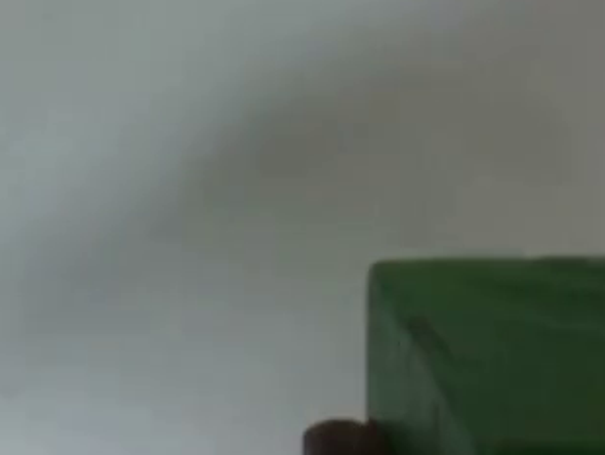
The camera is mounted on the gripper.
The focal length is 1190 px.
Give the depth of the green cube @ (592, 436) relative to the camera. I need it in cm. 8.3 cm
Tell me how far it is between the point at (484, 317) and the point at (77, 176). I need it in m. 0.061 m
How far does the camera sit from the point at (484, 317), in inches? 4.4 in
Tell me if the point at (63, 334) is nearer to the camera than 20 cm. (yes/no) yes
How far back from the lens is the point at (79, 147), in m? 0.149 m
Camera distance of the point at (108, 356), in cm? 15.6 cm
